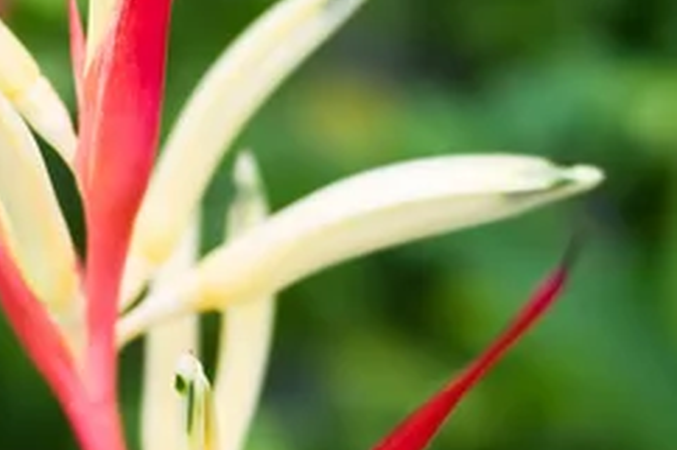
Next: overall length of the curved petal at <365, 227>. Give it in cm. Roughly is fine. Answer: 4 cm
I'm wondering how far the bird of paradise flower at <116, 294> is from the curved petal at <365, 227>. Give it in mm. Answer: 23 mm
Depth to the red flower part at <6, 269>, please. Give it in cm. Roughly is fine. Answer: 26 cm
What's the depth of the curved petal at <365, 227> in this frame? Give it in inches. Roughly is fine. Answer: 10 in
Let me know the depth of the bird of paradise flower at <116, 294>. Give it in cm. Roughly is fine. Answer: 26 cm
